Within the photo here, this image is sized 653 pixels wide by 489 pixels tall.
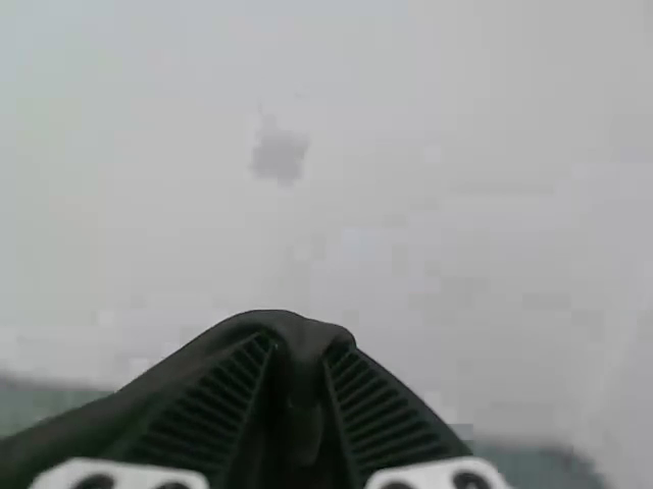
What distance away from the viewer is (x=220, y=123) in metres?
0.518

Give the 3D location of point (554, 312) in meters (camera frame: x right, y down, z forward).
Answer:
(0.296, 0.091, 0.626)

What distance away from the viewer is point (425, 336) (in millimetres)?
625

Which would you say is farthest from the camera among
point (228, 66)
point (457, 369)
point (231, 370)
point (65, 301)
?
point (457, 369)

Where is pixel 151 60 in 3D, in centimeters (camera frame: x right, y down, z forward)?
(-19.6, -19.6, 48.9)

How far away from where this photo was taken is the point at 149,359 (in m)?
0.610

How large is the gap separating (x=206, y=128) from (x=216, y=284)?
0.629 ft

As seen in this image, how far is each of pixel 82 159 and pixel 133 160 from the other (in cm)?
5.6

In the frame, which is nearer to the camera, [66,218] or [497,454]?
[66,218]

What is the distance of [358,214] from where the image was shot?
1.845ft

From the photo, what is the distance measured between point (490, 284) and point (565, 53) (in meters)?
0.286

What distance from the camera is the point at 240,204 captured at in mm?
550

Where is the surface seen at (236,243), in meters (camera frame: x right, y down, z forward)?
(-0.124, -0.001, 0.566)

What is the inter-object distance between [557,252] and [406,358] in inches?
9.54

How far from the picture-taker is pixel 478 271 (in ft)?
1.961

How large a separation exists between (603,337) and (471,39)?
0.444m

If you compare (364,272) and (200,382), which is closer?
(200,382)

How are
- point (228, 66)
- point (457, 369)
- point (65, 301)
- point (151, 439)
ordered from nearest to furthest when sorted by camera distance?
point (151, 439)
point (228, 66)
point (65, 301)
point (457, 369)

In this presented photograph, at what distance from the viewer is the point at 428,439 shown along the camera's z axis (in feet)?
0.280

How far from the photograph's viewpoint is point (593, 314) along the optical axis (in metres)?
0.632

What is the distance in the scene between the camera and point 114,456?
76mm

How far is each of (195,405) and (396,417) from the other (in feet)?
0.130
